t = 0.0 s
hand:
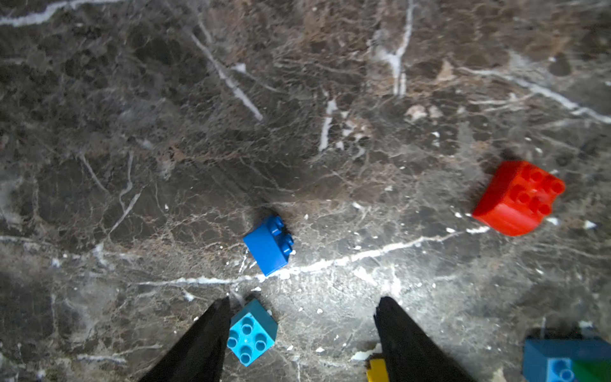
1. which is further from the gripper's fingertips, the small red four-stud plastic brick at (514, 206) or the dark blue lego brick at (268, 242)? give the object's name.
small red four-stud plastic brick
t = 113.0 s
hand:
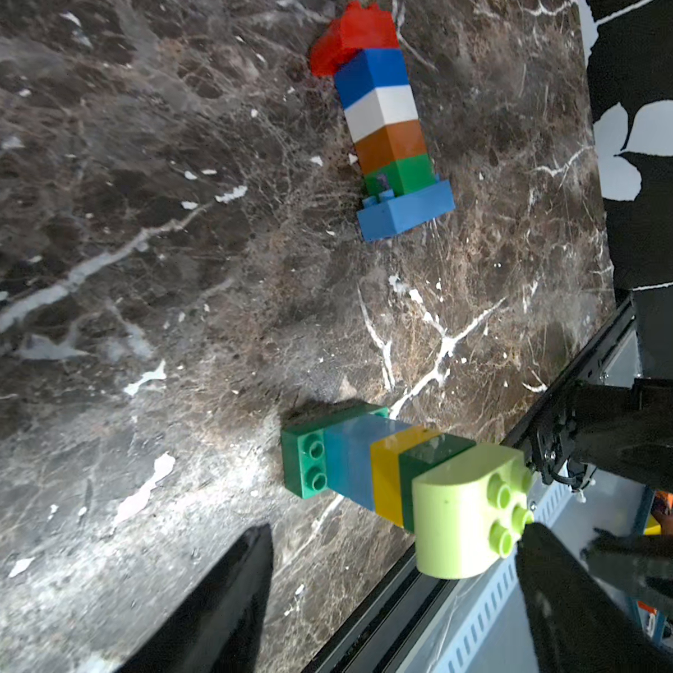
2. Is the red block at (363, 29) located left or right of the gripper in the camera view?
left
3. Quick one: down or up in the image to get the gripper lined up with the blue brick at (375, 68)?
up
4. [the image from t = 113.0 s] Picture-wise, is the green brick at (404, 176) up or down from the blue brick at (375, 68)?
down
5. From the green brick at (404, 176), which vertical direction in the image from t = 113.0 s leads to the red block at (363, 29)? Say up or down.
up
